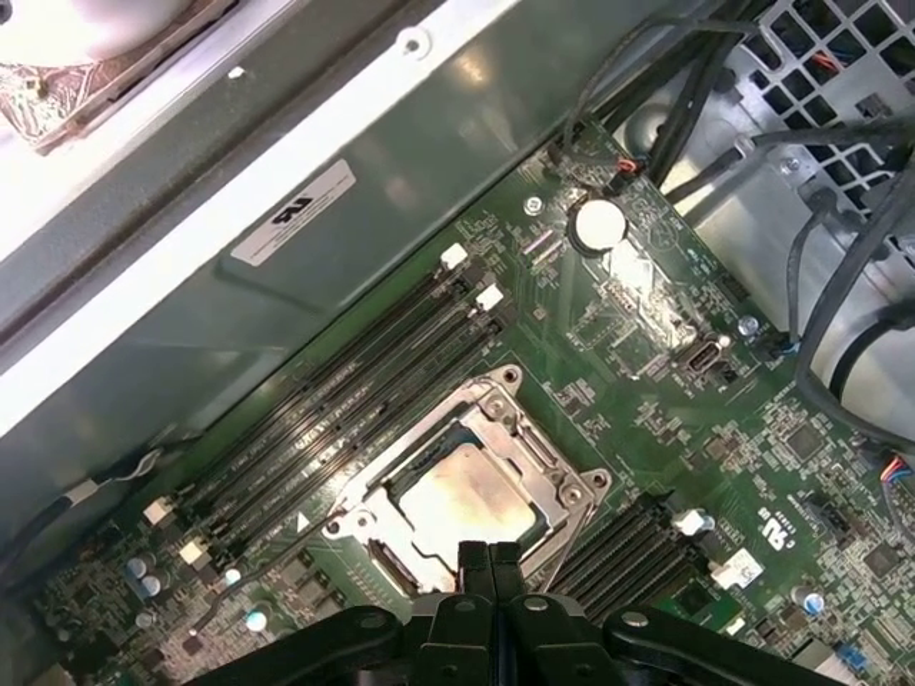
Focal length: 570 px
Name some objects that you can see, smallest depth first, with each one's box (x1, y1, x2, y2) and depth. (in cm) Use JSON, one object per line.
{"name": "black cable", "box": [795, 156, 915, 453], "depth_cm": 16.4}
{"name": "black cable", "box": [752, 117, 915, 147], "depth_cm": 19.0}
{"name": "black cable", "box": [190, 513, 336, 636], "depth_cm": 20.2}
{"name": "black RAM slot", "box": [553, 494, 708, 622], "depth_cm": 22.6}
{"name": "black RAM slot", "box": [213, 304, 466, 510], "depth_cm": 22.8}
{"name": "green motherboard", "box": [34, 151, 915, 686], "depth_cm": 23.1}
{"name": "black cable", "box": [829, 302, 915, 402], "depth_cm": 23.8}
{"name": "black cable", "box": [786, 204, 835, 346], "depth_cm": 24.5}
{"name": "black cable", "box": [666, 149, 743, 204], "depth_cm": 24.6}

